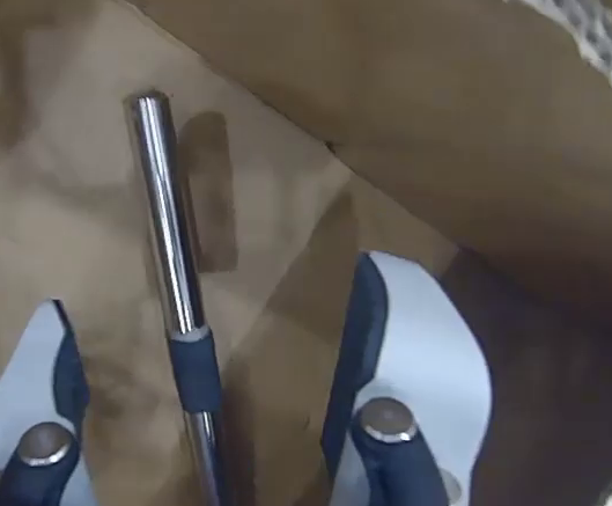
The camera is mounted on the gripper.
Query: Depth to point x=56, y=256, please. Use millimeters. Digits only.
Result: 206
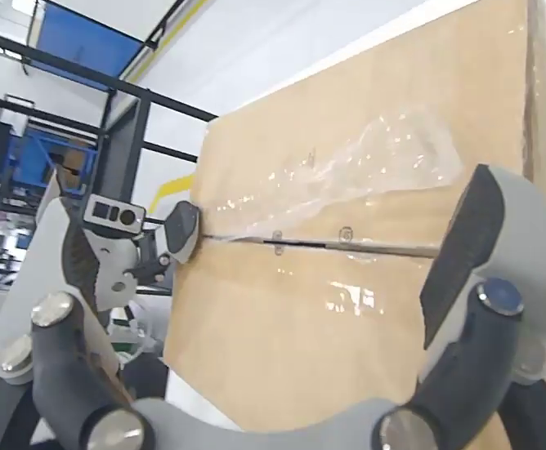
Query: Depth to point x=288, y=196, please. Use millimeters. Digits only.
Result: 268
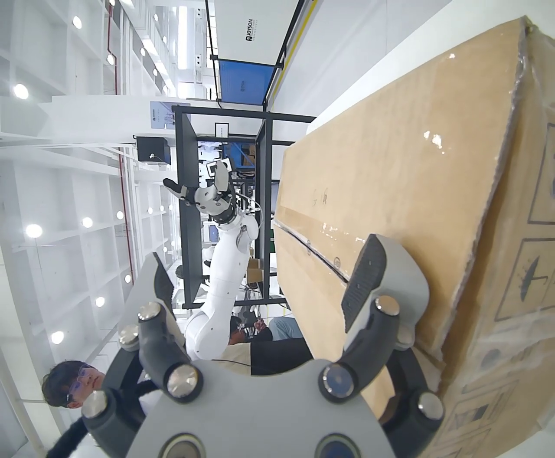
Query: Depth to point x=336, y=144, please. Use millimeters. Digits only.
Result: 168
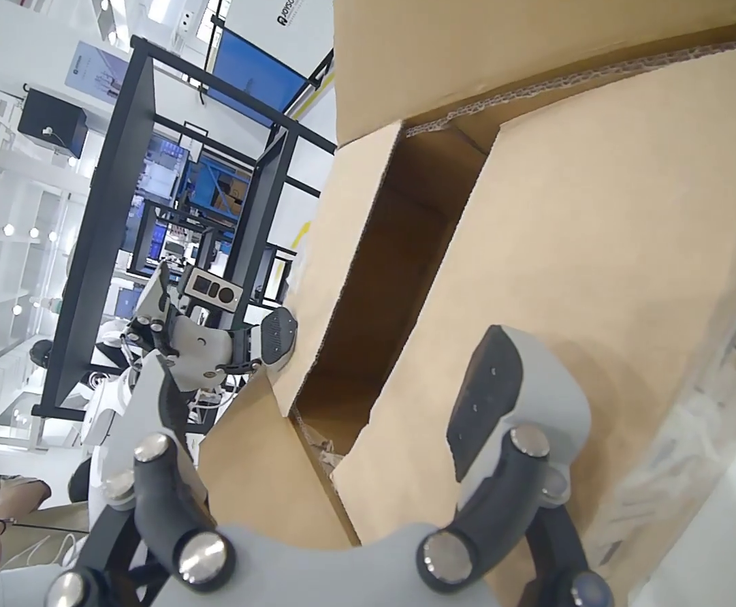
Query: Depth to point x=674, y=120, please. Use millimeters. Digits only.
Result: 106
